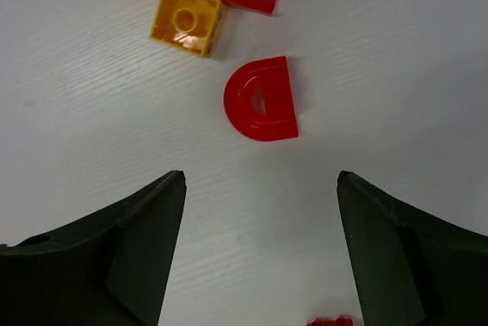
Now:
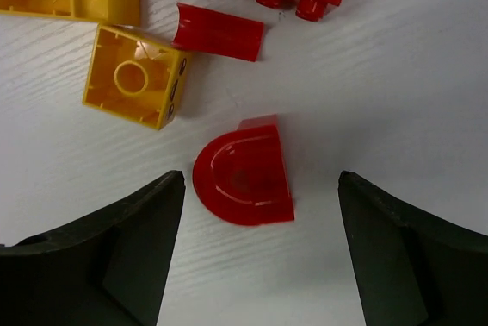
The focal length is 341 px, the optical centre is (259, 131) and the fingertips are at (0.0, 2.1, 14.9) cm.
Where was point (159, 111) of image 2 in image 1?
[202, 47]
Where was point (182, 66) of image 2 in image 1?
[220, 15]
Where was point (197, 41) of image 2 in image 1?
out of view
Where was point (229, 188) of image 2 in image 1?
[250, 109]
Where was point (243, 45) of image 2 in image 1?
[263, 1]
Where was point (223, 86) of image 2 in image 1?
[247, 35]
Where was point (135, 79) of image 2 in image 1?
[187, 22]
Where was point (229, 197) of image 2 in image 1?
[250, 116]
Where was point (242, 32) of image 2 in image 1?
out of view
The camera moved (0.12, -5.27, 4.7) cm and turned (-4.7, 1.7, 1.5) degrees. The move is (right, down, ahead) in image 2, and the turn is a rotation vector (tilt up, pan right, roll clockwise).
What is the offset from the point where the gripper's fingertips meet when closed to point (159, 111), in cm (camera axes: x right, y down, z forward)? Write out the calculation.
In image 1: (202, 47)
Lens distortion: small
Without the rotation = (202, 47) rotated by (4.7, -1.7, -1.5) degrees = (187, 18)
Parallax in y = 18 − 111 = -93 px
Pixels from centre = 18 − 131 = -113 px
Depth = (focal length × move down − pixels from centre × move ahead) / parallax = (341 × (-5.27) − (-113) × 4.7) / (-93) = (-1797.07 − (-531.1)) / (-93) = -1265.97 / (-93) = 13.6 cm
Right of the camera = (x − centre x) × depth / focal length = (159 − 259) × 13.6 / 341 = -4.0 cm
Down from the camera = (y − centre y) × depth / focal length = (111 − 131) × 13.6 / 341 = -0.8 cm
Offset = (right, down, depth) − fingertips = (-4.0, -0.8, 13.6) − (0.0, 2.1, 14.9) = (-4.0, -2.9, -1.3) cm
If I closed now, would that point be between the fingertips? no
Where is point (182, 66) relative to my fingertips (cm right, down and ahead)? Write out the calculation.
In image 1: (220, 15)
Lens distortion: small
Without the rotation = (220, 15) rotated by (4.7, -1.7, -1.5) degrees = (205, -16)
Parallax in y = -16 − 66 = -82 px
Pixels from centre = -16 − 131 = -147 px
Depth = (focal length × move down − pixels from centre × move ahead) / parallax = (341 × (-5.27) − (-147) × 4.7) / (-82) = (-1797.07 − (-690.9)) / (-82) = -1106.17 / (-82) = 13.5 cm
Right of the camera = (x − centre x) × depth / focal length = (182 − 259) × 13.5 / 341 = -3.0 cm
Down from the camera = (y − centre y) × depth / focal length = (66 − 131) × 13.5 / 341 = -2.6 cm
Offset = (right, down, depth) − fingertips = (-3.0, -2.6, 13.5) − (0.0, 2.1, 14.9) = (-3.0, -4.7, -1.4) cm
If I closed now, would that point be between the fingertips? no
